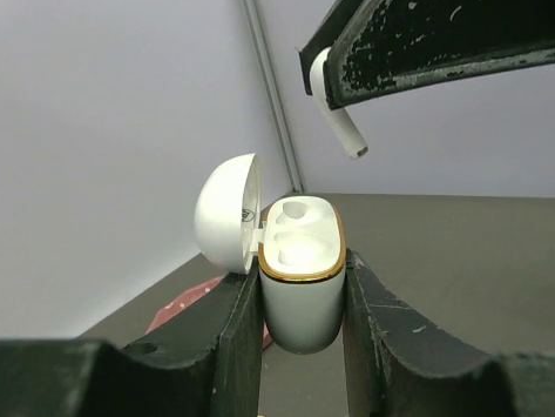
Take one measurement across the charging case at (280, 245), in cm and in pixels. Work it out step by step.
Real span ≈ 5.2 cm
Edge pixels: (216, 168), (341, 319)
Apparent span = √((341 − 216)² + (319 − 168)²) = 196 px
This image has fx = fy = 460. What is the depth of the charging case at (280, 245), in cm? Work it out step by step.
Distance from the camera = focal length × real span / apparent span = 460 × 5.2 / 196 = 12.2 cm
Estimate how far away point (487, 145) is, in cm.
80.5
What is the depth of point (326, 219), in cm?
13.2
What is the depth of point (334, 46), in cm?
11.4
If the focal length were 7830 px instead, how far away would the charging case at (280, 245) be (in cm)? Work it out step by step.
Distance from the camera = focal length × real span / apparent span = 7830 × 5.2 / 196 = 207.7 cm
